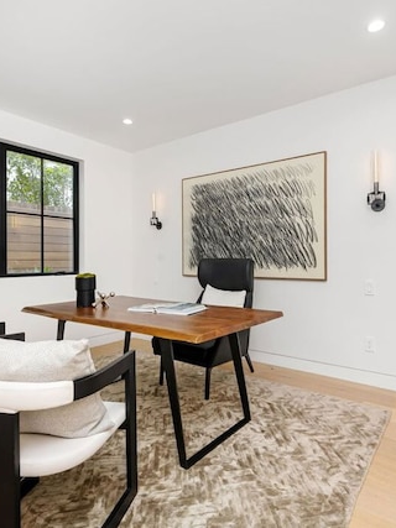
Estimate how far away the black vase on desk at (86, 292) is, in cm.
251.4
